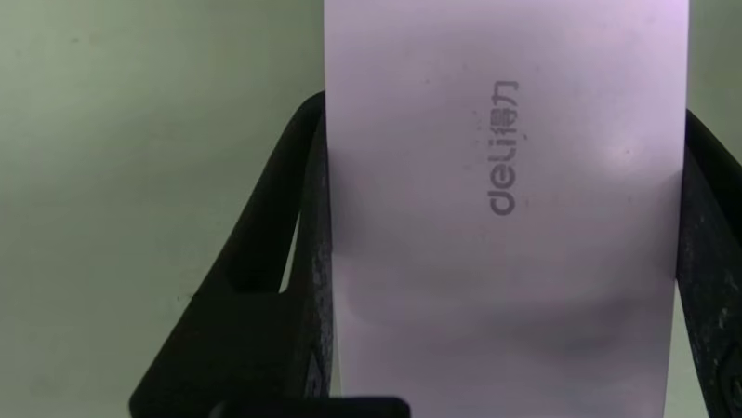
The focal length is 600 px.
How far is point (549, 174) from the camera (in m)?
0.108
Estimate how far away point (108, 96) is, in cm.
14.0
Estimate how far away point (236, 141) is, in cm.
13.9
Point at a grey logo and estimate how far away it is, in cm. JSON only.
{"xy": [502, 144], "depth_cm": 10.8}
